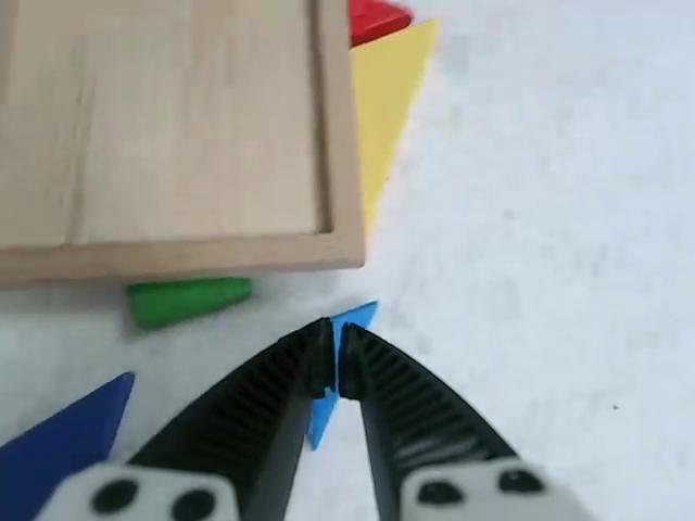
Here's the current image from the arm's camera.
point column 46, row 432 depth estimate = 0.13 m
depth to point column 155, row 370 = 0.15 m
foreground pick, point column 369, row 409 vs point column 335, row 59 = Point column 369, row 409
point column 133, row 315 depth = 0.15 m
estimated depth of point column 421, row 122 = 0.19 m
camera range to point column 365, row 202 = 0.17 m
